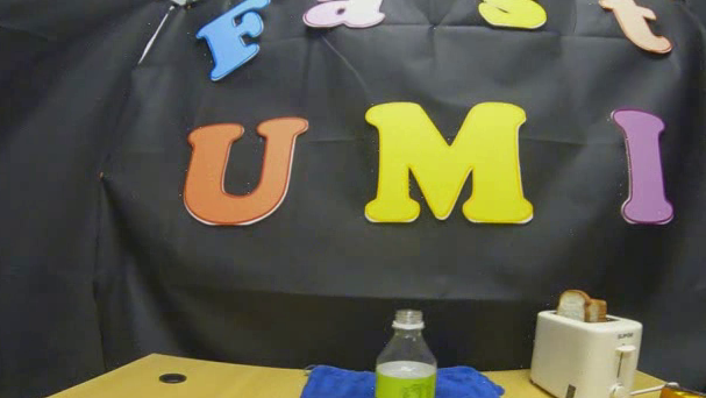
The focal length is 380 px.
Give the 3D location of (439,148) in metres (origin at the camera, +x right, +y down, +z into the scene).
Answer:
(0.167, -0.118, 0.710)

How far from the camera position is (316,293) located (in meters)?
0.662

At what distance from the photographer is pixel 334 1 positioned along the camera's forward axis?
883 mm

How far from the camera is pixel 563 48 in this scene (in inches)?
29.26

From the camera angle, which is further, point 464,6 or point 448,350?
point 464,6

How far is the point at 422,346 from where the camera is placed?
305 mm

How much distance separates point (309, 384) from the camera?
21.01 inches

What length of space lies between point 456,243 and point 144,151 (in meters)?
0.767

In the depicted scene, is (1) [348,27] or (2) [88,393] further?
(1) [348,27]

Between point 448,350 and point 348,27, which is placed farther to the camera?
point 348,27

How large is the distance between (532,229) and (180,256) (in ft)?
2.375

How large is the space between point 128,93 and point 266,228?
0.664 metres

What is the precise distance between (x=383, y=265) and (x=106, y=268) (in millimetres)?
645

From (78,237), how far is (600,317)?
1.074m

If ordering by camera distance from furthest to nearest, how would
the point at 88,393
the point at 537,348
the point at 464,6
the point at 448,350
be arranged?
the point at 464,6, the point at 448,350, the point at 537,348, the point at 88,393

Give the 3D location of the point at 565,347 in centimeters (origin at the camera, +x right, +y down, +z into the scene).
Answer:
(33.7, 24.7, 46.1)

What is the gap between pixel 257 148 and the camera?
0.782 m

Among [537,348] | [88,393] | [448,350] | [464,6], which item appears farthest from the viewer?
[464,6]

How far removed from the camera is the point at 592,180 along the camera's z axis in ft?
2.139

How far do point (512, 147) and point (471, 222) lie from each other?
204mm

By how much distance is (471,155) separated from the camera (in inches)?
27.56

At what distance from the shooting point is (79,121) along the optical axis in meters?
0.721

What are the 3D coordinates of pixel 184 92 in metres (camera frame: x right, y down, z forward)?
(-0.439, -0.340, 0.873)
